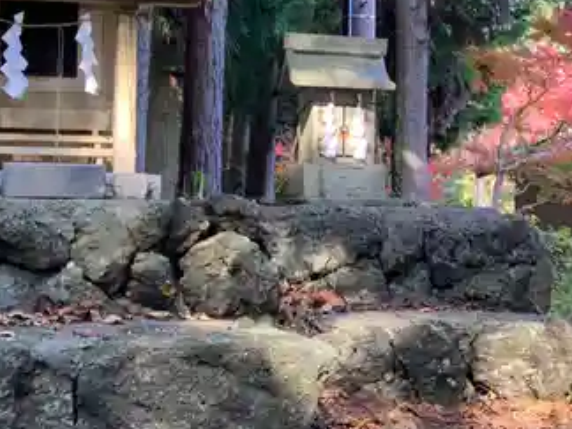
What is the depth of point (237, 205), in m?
6.172
